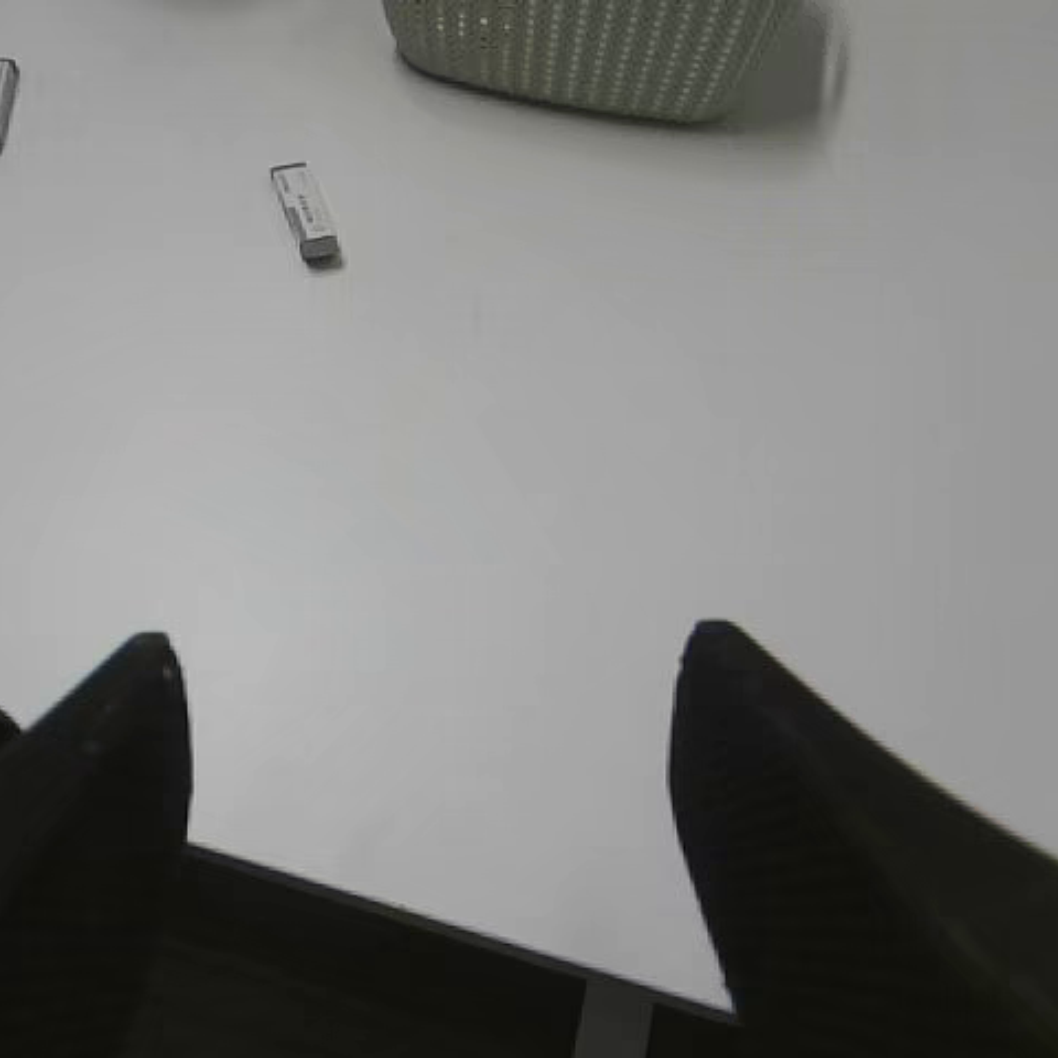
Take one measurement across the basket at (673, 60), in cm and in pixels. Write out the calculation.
Actual span ≈ 16.3 cm
Opposite edges: (406, 60), (759, 60)
Span in the image = 759 - 406 = 353 px
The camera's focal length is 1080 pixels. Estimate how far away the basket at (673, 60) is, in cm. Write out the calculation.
Distance = focal length * actual span / span in the image = 1080 * 16.3 / 353 = 49.9 cm
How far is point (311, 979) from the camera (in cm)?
32.1
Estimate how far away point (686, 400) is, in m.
0.428
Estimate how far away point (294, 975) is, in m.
0.320
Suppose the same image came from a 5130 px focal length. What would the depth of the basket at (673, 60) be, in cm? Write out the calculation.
Distance = focal length * actual span / span in the image = 5130 * 16.3 / 353 = 236.9 cm
